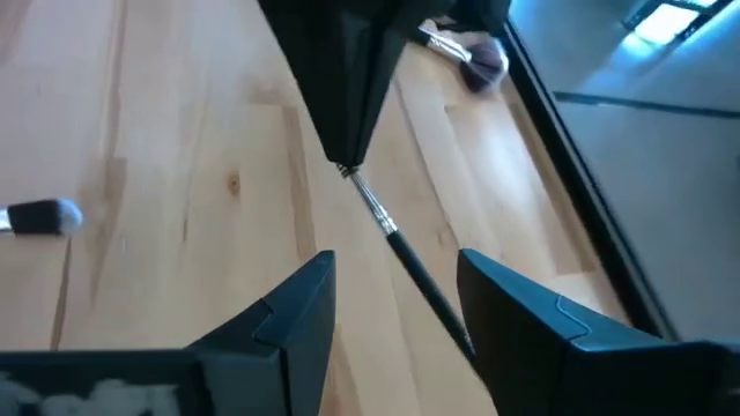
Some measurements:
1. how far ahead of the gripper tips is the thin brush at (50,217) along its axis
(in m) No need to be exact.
Approximately 0.08 m.
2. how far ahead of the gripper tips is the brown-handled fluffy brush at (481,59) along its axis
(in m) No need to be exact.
Approximately 0.30 m.
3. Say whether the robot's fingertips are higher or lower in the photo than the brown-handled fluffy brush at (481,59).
In the photo, the robot's fingertips appear lower than the brown-handled fluffy brush at (481,59).
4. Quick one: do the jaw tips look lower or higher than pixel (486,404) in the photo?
In the photo, the jaw tips appear higher than pixel (486,404).
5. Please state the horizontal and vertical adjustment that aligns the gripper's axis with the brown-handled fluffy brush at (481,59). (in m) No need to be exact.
Shift 0.10 m to the right and 0.06 m up.
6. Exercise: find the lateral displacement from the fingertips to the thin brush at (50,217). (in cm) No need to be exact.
17 cm to the left, roughly.
